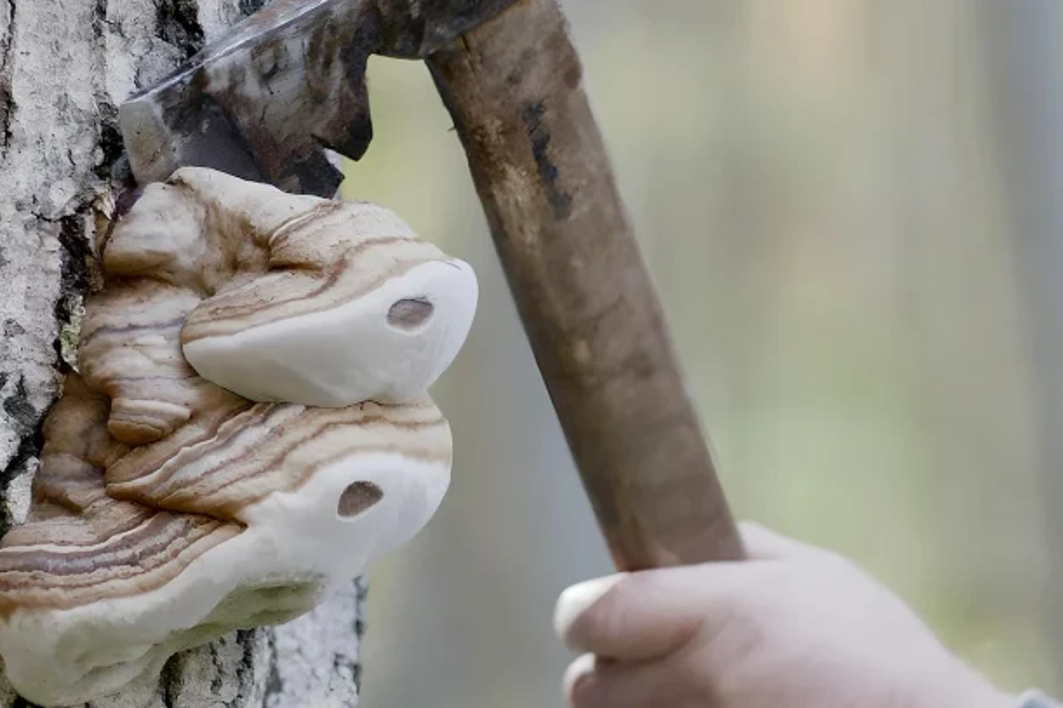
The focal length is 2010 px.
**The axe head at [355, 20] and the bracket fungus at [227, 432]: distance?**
5.1 in

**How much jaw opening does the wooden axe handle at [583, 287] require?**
1.6 in

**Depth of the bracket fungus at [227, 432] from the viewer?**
20.9 in

